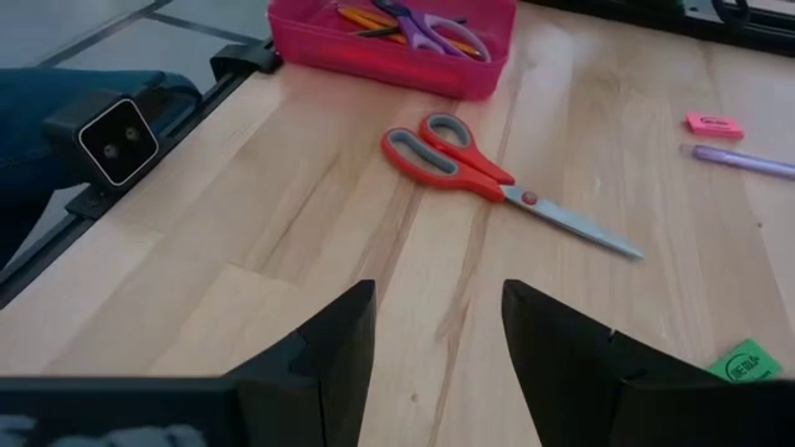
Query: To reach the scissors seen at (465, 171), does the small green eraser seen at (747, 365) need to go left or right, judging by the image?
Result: left
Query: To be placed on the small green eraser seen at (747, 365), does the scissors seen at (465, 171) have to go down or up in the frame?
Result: down
